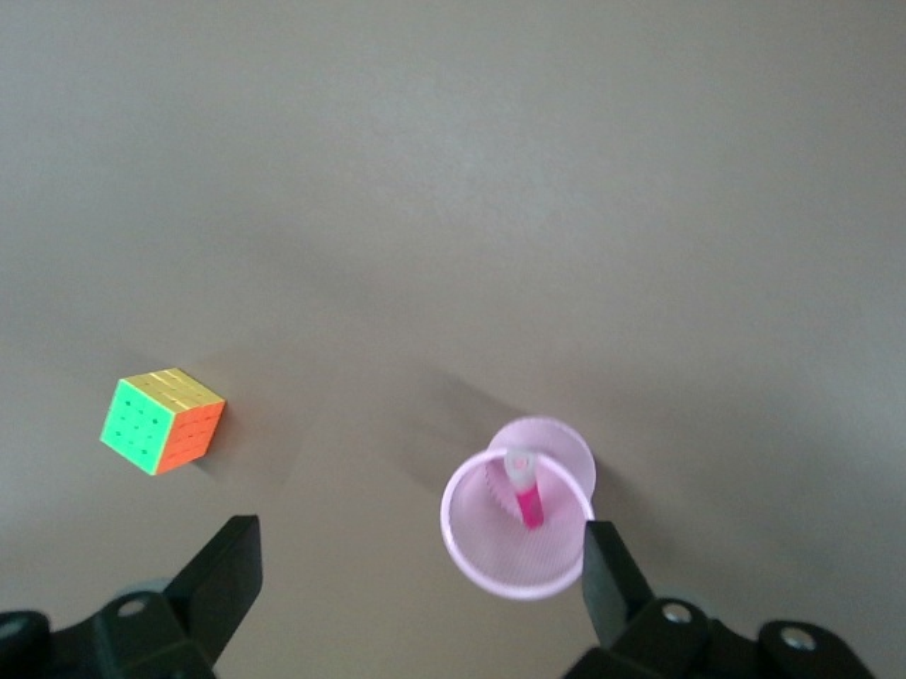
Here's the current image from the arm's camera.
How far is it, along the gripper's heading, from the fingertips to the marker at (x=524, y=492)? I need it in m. 0.156m
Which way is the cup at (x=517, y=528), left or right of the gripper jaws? right
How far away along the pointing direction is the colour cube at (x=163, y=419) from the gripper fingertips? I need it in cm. 26.5cm
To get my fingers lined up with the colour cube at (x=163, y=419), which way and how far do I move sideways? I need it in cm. left by 22.2cm
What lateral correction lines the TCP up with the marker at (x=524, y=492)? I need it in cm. right by 5.0cm
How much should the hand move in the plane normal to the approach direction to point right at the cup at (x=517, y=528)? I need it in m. right by 0.053m, down by 0.089m
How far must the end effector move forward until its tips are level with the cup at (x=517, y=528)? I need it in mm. 222mm
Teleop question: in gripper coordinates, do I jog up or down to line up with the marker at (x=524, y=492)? down
